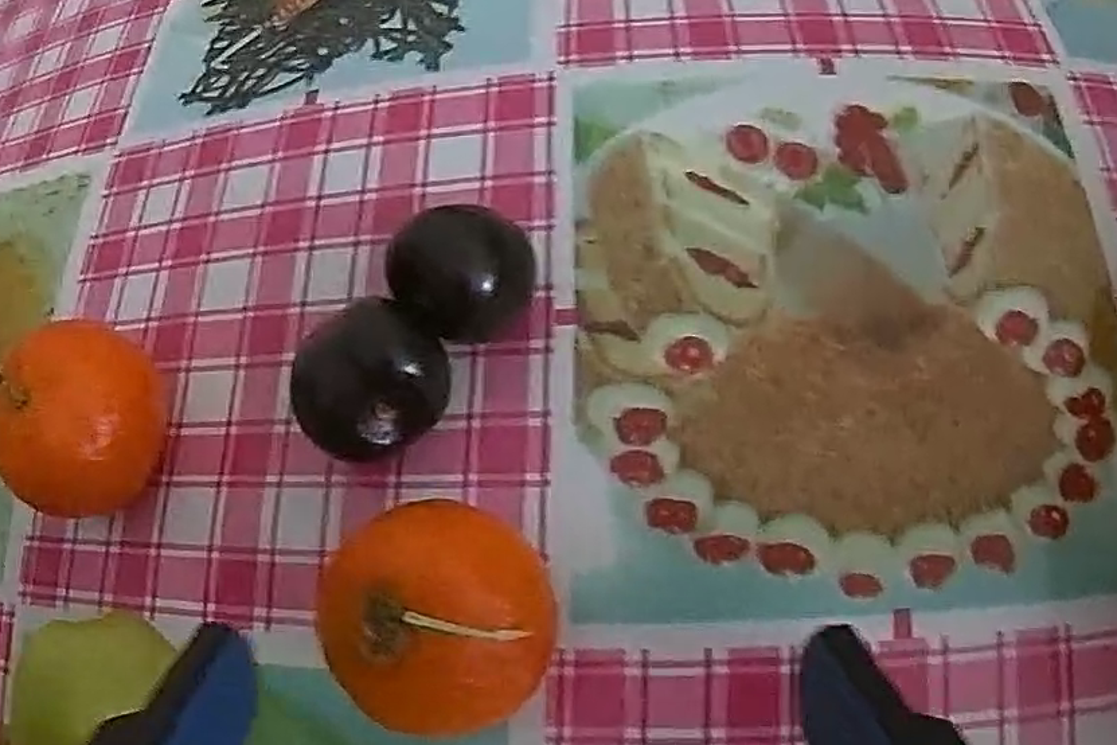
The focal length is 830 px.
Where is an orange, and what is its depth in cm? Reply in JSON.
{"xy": [437, 617], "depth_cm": 11.0}
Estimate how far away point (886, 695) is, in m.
0.084
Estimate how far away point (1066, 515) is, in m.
0.123
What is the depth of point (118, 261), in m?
0.184
